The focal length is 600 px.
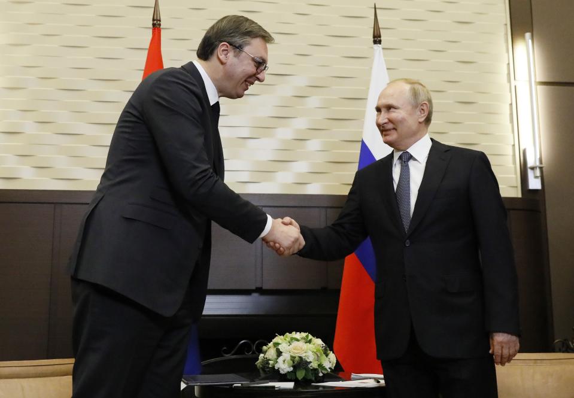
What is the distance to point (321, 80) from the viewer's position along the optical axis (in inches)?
176

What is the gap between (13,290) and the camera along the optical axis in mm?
3713

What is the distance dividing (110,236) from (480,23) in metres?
3.83

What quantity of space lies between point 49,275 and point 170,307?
219 centimetres

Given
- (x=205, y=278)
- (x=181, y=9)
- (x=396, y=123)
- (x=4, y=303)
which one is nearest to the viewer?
(x=205, y=278)

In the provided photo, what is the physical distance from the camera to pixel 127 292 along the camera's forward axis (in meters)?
1.79

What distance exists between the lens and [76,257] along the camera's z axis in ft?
6.05

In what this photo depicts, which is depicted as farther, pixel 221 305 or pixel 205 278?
pixel 221 305

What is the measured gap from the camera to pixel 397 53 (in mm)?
4598

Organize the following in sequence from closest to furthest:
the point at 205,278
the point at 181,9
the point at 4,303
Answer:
the point at 205,278
the point at 4,303
the point at 181,9

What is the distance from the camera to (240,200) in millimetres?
2123

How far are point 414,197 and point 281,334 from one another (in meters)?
1.91

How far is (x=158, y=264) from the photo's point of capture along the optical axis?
186cm

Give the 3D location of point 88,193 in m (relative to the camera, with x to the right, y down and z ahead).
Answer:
(-1.26, -0.03, 3.83)

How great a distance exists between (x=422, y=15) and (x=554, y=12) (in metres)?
1.00

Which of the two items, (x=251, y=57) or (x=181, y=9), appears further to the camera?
(x=181, y=9)

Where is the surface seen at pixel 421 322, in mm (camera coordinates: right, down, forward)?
(483, 446, 2178)

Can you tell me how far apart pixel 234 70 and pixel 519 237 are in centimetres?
273

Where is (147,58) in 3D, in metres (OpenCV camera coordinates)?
(-0.87, -0.87, 3.77)

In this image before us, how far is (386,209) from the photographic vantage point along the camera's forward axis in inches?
95.6

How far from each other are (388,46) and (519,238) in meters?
1.71

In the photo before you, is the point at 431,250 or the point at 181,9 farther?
the point at 181,9

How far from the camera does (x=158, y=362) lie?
1976mm
